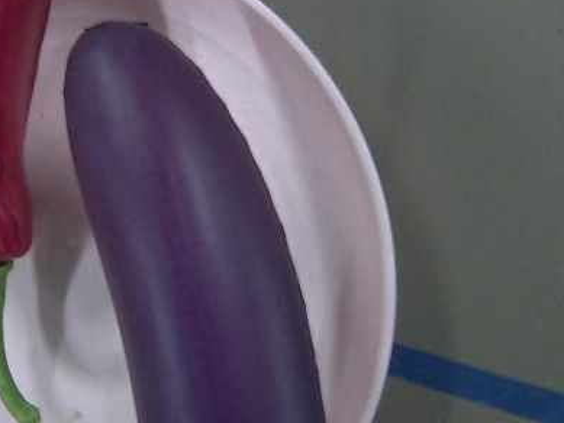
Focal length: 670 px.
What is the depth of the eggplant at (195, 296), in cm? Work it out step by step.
Physical size: about 4.4 cm
Endpoints: (115, 310), (296, 279)
Apparent size = sqrt((296 - 115)^2 + (310 - 279)^2) = 184 px
Depth = focal length * physical size / apparent size = 670 * 4.4 / 184 = 16.0 cm
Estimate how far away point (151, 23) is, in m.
0.206
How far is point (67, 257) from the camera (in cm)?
22.2
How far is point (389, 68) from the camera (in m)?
0.205
